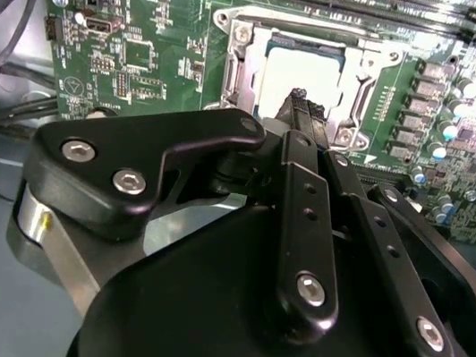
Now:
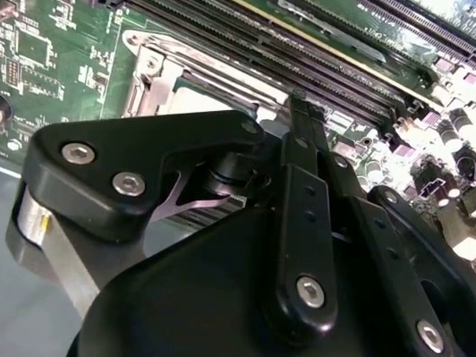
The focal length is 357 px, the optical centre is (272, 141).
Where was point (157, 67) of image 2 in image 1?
[249, 35]
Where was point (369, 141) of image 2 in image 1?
[454, 59]
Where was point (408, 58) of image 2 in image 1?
out of view
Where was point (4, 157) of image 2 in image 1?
hidden
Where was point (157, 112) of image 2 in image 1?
[253, 83]
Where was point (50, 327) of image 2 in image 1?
hidden
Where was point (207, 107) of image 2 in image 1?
[298, 63]
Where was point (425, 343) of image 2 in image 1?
on the gripper
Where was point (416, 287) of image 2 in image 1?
on the gripper
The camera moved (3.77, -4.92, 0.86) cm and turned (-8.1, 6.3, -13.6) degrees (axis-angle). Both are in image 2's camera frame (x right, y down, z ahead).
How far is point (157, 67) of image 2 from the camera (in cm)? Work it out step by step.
Same point in image 1: (249, 35)
Lens distortion: small
Without the rotation = (249, 35) rotated by (8.1, -6.3, 13.6) degrees = (241, -31)
Shift in y = -31 - 67 = -98 px
Pixels from centre = -31 - 141 = -172 px
Depth = (focal length * move down - pixels from centre * move ahead) / shift = (357 * (-4.92) - (-172) * 0.86) / (-98) = (-1756.44 - (-147.92)) / (-98) = -1608.52 / (-98) = 16.4 cm
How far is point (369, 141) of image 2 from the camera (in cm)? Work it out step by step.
Same point in image 1: (454, 59)
Lens distortion: small
Without the rotation = (454, 59) rotated by (8.1, -6.3, 13.6) degrees = (432, 51)
Shift in y = 51 - 141 = -90 px
Pixels from centre = 51 - 141 = -90 px
Depth = (focal length * move down - pixels from centre * move ahead) / shift = (357 * (-4.92) - (-90) * 0.86) / (-90) = (-1756.44 - (-77.4)) / (-90) = -1679.04 / (-90) = 18.7 cm
